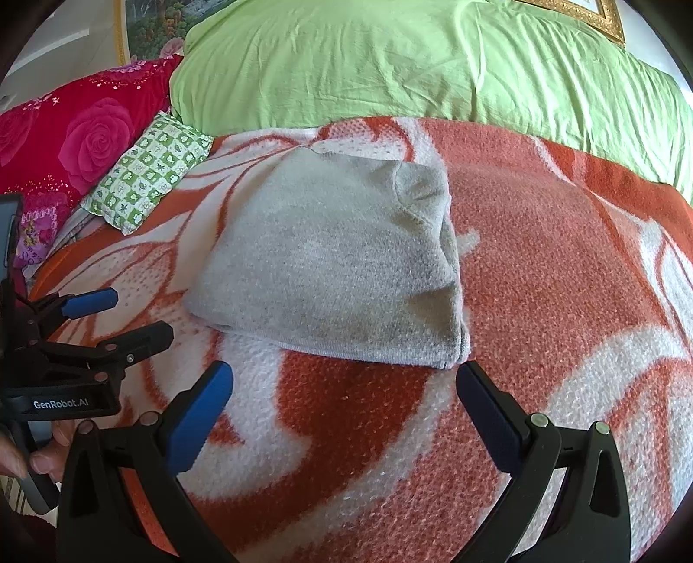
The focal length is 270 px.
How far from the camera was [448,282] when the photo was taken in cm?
16.8

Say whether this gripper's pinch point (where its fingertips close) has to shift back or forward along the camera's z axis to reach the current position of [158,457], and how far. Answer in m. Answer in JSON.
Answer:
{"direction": "back", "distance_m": 0.085}

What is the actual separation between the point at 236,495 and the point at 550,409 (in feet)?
0.67

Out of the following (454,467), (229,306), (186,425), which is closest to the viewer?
(186,425)

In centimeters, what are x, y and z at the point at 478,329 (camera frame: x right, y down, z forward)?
(10.1, 3.4, 18.1)

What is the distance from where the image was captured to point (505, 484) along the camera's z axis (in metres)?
0.09

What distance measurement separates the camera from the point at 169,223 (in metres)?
0.40

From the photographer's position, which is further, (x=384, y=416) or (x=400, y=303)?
(x=400, y=303)

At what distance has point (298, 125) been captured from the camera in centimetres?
49.2

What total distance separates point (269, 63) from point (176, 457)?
609 mm

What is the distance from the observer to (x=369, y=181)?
0.29m

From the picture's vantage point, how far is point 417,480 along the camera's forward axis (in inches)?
4.17

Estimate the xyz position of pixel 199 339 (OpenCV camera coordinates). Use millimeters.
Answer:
(-133, 50, 214)

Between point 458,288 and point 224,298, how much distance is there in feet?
0.57

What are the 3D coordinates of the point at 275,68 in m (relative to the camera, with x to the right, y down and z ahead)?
(-0.141, -0.438, 0.390)

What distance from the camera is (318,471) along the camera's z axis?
12.5 cm

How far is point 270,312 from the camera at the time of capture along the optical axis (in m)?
0.18

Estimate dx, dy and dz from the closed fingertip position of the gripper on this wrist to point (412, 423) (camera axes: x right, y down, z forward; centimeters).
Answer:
(3.8, 4.4, 0.6)

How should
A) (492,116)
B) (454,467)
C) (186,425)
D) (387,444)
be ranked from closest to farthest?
(186,425)
(454,467)
(387,444)
(492,116)

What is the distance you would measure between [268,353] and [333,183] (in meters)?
0.19

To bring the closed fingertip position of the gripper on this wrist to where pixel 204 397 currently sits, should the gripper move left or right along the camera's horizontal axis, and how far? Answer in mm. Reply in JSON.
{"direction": "left", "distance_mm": 49}

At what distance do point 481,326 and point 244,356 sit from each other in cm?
18.8

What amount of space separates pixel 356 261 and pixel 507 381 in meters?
0.14

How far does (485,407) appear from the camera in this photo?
0.254 feet

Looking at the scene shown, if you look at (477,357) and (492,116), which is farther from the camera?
(492,116)

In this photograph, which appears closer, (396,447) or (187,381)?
(396,447)

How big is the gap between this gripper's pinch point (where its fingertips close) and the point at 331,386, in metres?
0.06
